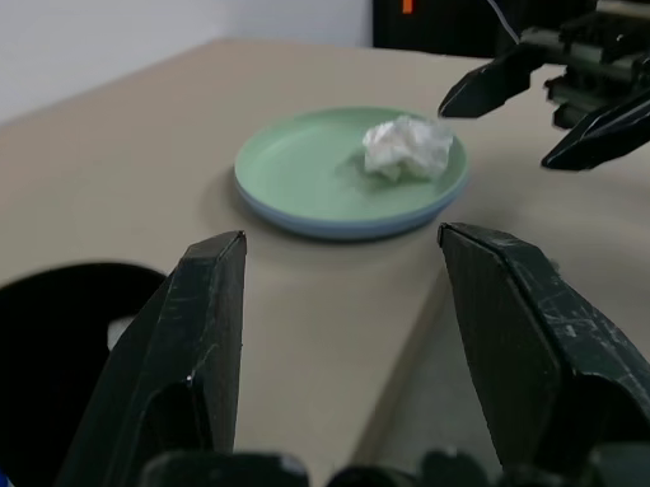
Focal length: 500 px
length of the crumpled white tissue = 65 mm
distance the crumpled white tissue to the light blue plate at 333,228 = 91 mm
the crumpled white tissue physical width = 46 mm
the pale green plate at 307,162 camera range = 469 mm
